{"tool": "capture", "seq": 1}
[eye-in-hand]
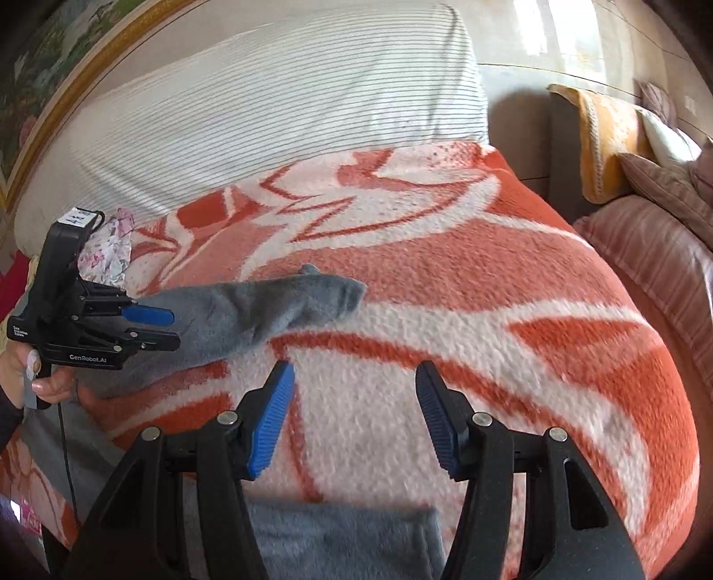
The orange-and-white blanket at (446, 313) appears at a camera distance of 0.23m.
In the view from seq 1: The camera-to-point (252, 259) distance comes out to 0.35m.
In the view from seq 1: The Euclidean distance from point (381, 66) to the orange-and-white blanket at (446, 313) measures 0.45m.
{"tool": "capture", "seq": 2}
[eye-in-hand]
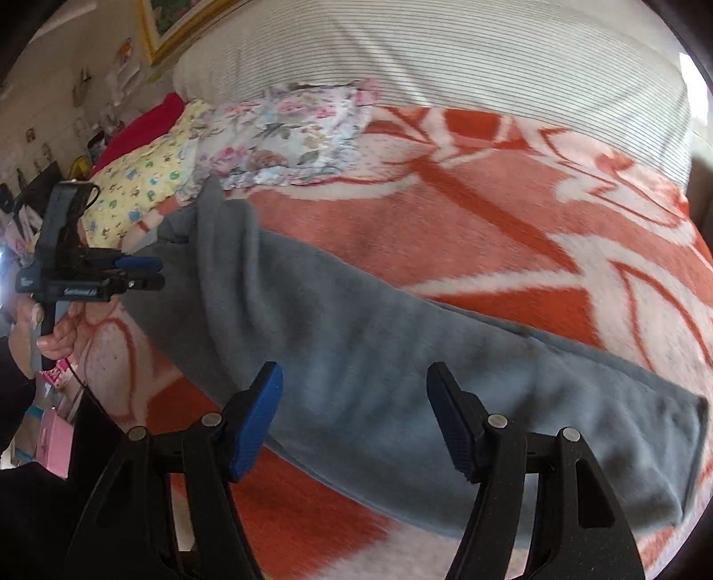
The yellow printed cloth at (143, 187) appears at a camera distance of 0.48m.
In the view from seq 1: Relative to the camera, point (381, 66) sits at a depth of 0.36m.
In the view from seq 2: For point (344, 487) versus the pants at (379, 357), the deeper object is the pants at (379, 357).
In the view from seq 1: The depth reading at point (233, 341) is 0.25m.
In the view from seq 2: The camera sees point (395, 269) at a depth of 0.27m.
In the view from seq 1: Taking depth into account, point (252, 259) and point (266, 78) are 0.34m apart.
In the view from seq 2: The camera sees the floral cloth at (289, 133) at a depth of 0.44m.
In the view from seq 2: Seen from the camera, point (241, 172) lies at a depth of 0.50m.
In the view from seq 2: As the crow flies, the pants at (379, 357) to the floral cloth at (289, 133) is 0.44m.
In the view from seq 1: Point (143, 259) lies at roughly 0.48m from the camera.
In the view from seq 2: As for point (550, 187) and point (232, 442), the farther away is point (550, 187).
